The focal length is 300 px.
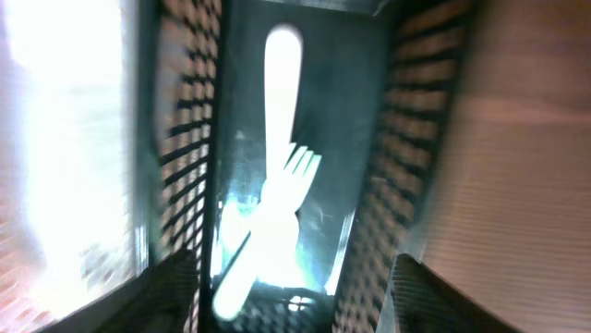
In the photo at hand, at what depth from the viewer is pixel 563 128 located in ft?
0.648

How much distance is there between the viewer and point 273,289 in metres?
0.233

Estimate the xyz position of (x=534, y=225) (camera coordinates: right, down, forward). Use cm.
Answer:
(17.6, 4.4, 21.6)

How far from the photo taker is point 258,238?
0.222 metres

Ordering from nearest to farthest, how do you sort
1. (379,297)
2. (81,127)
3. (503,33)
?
(379,297), (503,33), (81,127)

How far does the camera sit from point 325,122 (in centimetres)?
20.0

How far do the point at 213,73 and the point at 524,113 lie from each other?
203 mm

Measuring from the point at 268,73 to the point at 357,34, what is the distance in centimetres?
6.0

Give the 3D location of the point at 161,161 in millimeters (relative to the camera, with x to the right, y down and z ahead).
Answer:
(-62, -2, 140)

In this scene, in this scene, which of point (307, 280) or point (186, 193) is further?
point (307, 280)

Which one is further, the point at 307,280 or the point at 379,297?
the point at 307,280

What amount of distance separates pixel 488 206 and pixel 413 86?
0.404 ft

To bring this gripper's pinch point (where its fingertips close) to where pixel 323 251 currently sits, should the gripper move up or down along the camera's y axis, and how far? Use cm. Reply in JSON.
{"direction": "down", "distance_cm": 2.9}

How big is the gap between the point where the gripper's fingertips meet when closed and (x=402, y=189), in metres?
0.080

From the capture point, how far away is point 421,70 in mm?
144

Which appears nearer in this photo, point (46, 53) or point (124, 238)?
point (46, 53)

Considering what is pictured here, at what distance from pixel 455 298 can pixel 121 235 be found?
23.9 cm

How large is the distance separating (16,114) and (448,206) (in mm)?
313

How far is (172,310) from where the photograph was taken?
7.9 centimetres

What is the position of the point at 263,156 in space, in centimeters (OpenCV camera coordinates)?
(-2.0, -0.6, 20.7)

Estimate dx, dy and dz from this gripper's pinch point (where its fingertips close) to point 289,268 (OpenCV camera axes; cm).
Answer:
(-0.2, 4.4, 13.3)

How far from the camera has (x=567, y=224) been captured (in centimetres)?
21.4

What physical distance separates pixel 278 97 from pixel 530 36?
16.1 centimetres

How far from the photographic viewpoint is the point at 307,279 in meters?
0.230

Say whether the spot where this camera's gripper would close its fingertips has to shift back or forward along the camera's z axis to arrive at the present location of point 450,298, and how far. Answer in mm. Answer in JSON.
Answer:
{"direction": "back", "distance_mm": 29}

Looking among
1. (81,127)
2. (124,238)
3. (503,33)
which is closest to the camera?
(503,33)

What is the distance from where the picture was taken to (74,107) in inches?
8.19
